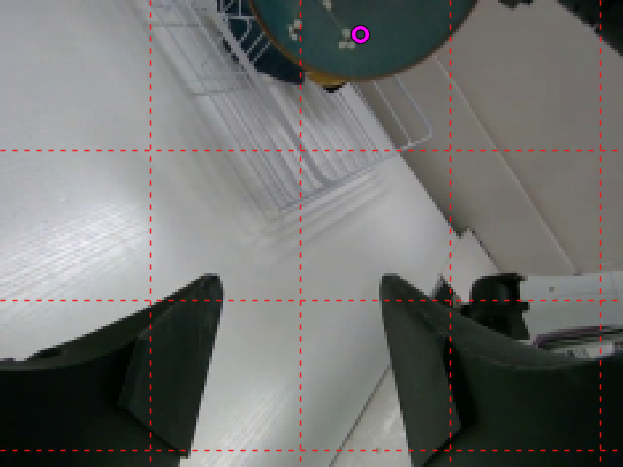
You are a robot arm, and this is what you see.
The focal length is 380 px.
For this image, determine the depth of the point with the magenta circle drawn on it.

13.0 inches

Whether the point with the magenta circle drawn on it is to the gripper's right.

yes

